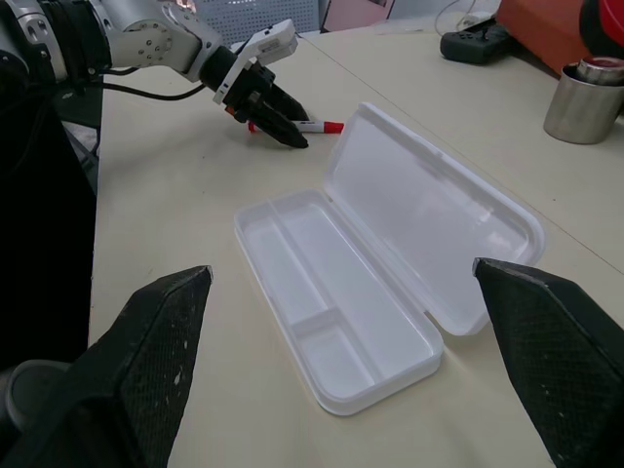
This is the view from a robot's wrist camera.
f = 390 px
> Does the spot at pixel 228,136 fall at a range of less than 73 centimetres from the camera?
Yes
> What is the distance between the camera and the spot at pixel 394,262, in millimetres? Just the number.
289
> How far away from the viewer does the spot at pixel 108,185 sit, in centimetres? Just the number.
39.9
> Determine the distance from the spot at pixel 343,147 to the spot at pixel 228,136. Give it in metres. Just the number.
0.184
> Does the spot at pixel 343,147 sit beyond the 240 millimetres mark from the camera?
Yes
